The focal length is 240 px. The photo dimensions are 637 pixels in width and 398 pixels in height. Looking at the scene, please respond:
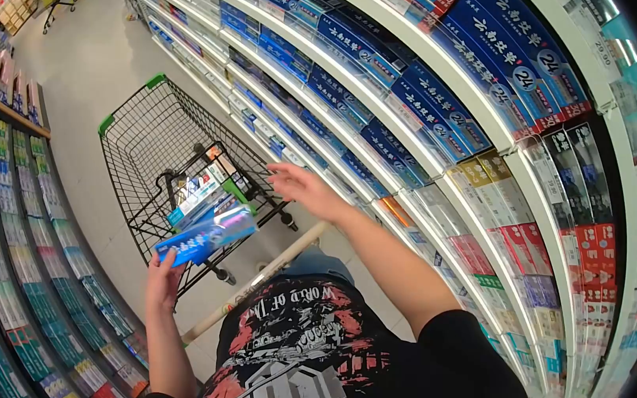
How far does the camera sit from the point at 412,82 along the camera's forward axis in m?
0.42

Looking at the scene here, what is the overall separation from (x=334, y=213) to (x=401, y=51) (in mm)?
389

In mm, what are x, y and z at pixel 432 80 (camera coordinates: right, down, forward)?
(216, -222, 380)

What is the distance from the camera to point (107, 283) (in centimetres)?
104.8

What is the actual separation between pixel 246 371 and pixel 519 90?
55.1 centimetres

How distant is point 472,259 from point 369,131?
1.728ft

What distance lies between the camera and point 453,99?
372 millimetres

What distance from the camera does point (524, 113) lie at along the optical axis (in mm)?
265

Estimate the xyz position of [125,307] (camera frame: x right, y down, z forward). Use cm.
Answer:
(-120.4, 68.3, 104.8)

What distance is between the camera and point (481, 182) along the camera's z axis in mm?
454

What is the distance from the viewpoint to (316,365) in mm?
248

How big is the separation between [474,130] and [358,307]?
0.39m

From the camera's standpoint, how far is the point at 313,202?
0.39 meters

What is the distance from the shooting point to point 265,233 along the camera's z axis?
1.28m

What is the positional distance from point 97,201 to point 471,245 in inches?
78.85

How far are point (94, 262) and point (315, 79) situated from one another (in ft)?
5.41

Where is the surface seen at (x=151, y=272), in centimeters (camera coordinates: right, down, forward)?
(-34.3, 15.2, 39.8)

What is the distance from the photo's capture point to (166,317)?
0.37 metres
